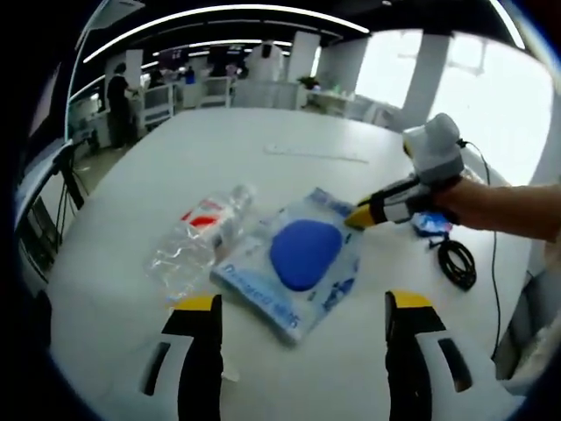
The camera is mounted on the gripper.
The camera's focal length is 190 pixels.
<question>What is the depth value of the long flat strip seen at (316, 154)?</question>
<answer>about 0.463 m</answer>
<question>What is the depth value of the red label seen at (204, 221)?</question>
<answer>about 0.169 m</answer>
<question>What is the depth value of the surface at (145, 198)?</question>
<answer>about 0.248 m</answer>
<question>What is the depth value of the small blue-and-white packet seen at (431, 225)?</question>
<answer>about 0.308 m</answer>
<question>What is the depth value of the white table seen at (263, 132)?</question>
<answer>about 0.542 m</answer>
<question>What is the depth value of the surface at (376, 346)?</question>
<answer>about 0.150 m</answer>
